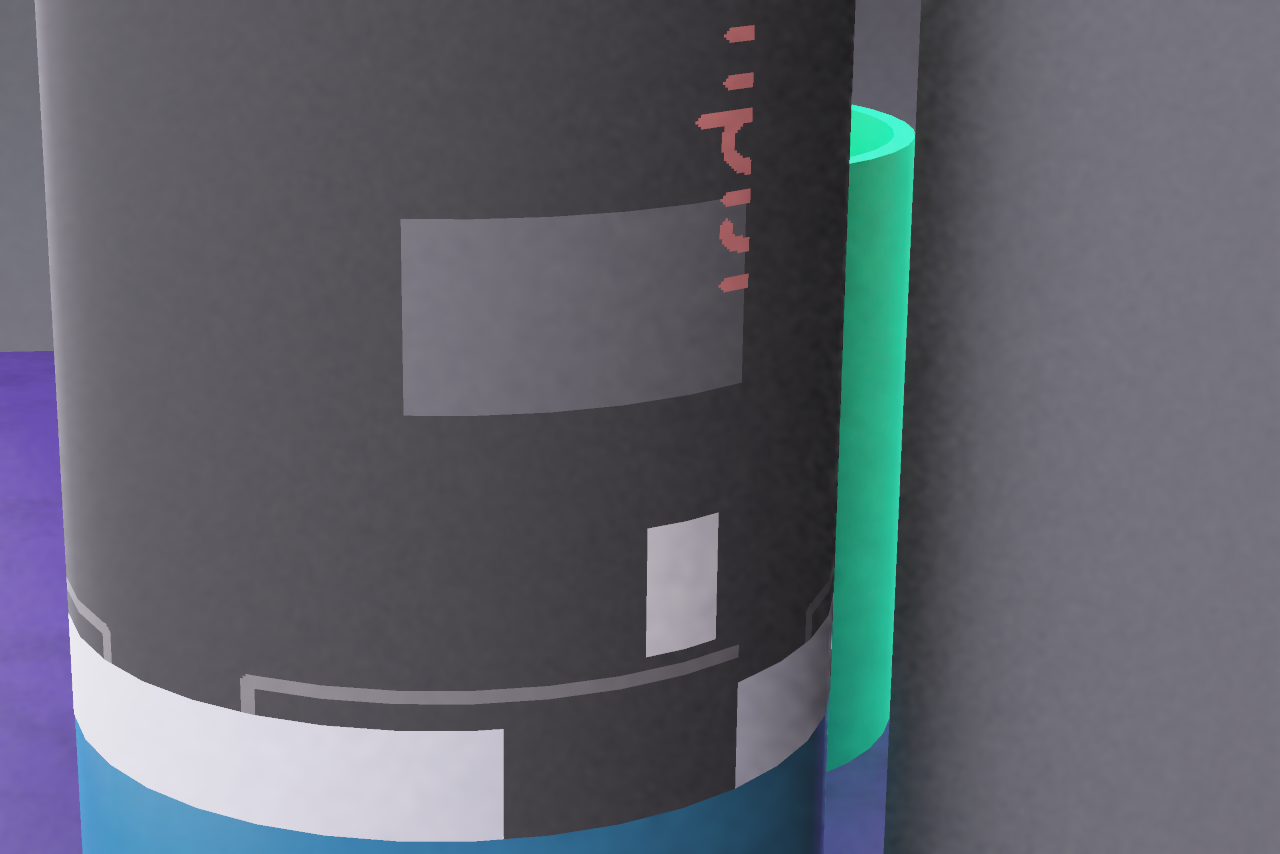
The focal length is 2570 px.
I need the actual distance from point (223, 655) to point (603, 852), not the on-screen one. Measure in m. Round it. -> That's roughly 0.04 metres.
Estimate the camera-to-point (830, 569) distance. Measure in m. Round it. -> Somewhere near 0.29 metres.
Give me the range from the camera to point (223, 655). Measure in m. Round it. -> That's 0.26 metres.
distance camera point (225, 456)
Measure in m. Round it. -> Depth: 0.25 metres.
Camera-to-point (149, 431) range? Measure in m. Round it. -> It's 0.26 metres away.
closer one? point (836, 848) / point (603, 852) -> I'd say point (603, 852).
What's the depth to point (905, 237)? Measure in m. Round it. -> Roughly 0.37 metres from the viewpoint.
